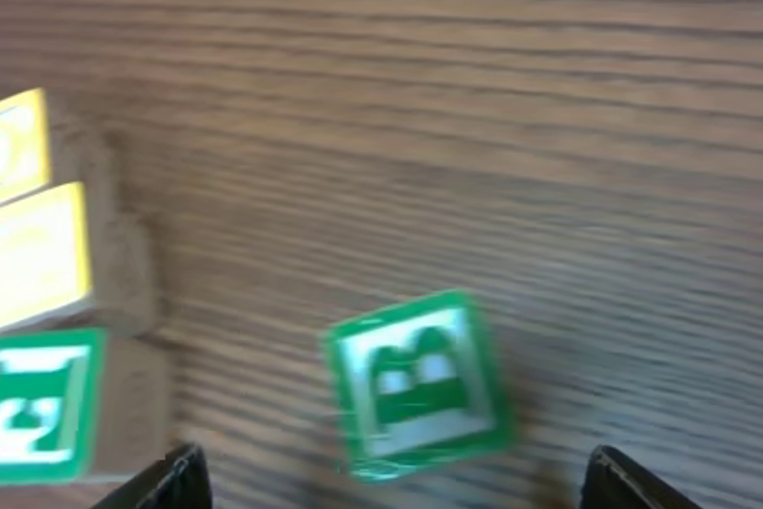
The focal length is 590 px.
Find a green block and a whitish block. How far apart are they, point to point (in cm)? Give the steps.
Green block: pixel (407, 353), depth ≈ 11.0 cm
Whitish block: pixel (53, 260), depth ≈ 12.9 cm
Difference in the image plane ≈ 7.9 cm
Depth difference = 12.9 − 11.0 = 1.9 cm
Distance = √(difference in the image plane² + depth difference²) = √(7.9² + 1.9²) = 8.1 cm
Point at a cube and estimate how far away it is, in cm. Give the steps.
Pixel: (64, 415)
Edges: (57, 332), (61, 483)
Apparent size = √((61 − 57)² + (483 − 332)²) = 151 px
True size ≈ 3.1 cm
Distance from the camera = focal length × true size ÷ apparent size = 590 × 3.1 ÷ 151 = 12.1 cm
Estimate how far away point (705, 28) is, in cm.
15.7
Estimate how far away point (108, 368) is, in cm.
12.3
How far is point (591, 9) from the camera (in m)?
0.165
